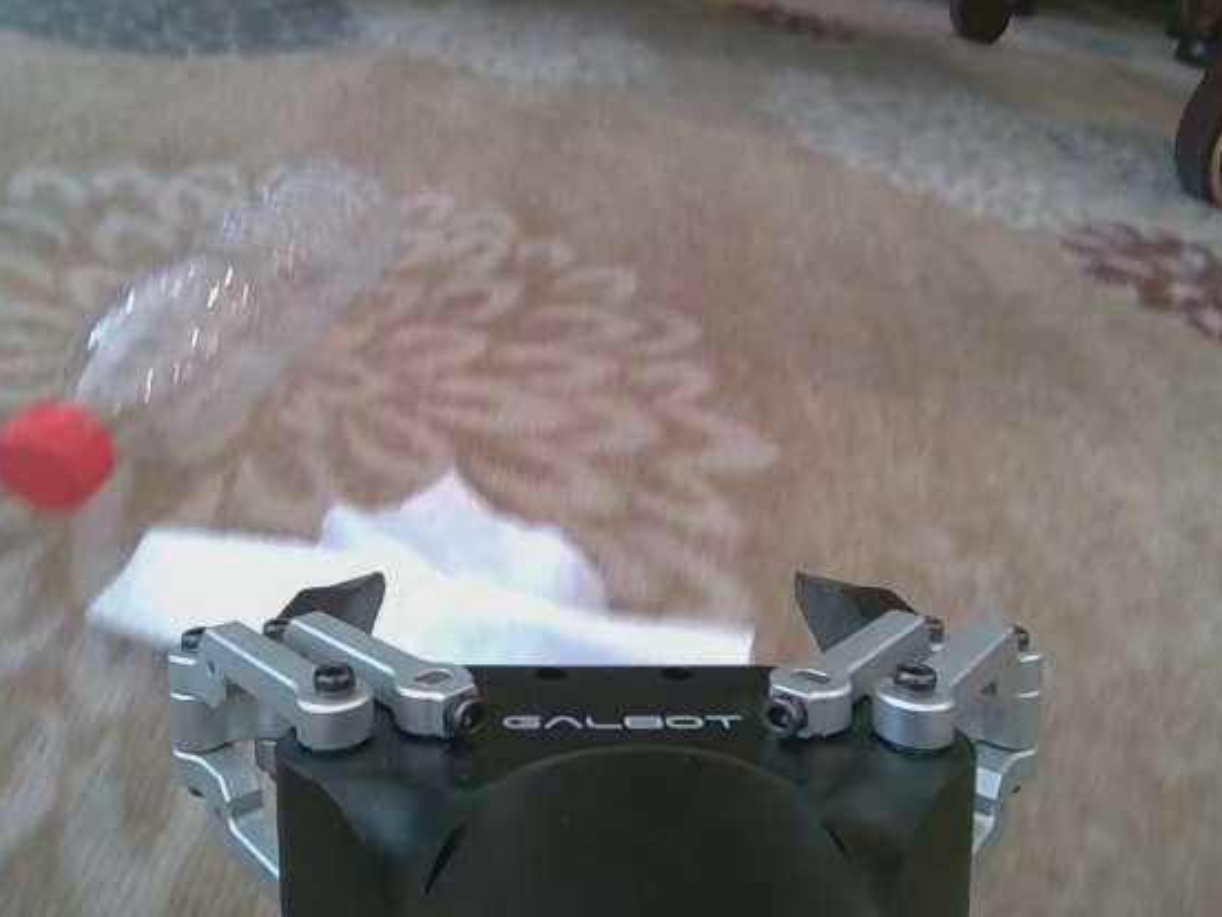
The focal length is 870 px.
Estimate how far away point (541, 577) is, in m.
0.298
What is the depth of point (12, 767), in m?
0.216
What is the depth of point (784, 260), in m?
0.552
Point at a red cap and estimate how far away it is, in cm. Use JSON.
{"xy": [52, 457], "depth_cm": 25.5}
